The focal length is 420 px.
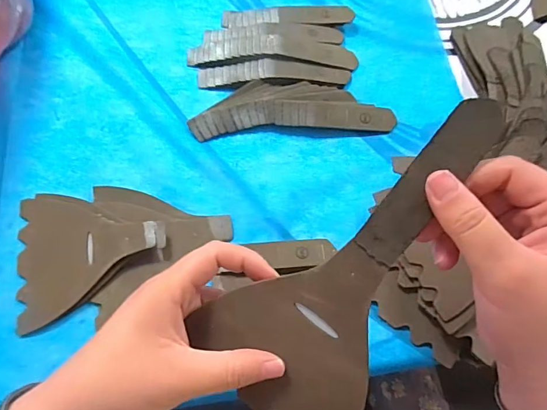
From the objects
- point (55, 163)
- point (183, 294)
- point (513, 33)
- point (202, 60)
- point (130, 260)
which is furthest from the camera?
point (513, 33)

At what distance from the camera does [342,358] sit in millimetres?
239

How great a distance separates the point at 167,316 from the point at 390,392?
0.36 m

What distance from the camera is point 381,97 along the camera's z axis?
477mm

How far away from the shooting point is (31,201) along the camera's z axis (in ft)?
1.32

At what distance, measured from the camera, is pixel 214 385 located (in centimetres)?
22.7

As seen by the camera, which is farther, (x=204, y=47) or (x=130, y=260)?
(x=204, y=47)

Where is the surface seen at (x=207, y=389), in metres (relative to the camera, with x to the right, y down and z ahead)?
(-0.036, 0.102, 0.228)

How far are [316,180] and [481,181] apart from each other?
0.736 feet

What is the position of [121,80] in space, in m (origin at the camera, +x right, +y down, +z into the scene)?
(-0.167, -0.136, 0.464)

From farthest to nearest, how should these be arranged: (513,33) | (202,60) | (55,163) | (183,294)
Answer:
(513,33) → (202,60) → (55,163) → (183,294)

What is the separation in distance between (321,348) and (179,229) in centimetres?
19.2

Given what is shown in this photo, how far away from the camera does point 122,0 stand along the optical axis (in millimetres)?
520

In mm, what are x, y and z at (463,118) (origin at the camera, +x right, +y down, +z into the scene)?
(95, -43, 217)

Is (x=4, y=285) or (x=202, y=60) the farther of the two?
(x=202, y=60)

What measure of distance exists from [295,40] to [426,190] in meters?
0.32

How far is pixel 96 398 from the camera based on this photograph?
0.708 ft

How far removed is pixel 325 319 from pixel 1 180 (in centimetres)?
35.3

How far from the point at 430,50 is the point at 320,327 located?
40.4 cm

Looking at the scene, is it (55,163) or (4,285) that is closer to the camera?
(4,285)

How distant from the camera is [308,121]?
17.48 inches

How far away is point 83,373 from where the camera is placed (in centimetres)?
22.0

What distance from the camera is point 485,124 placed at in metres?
0.21
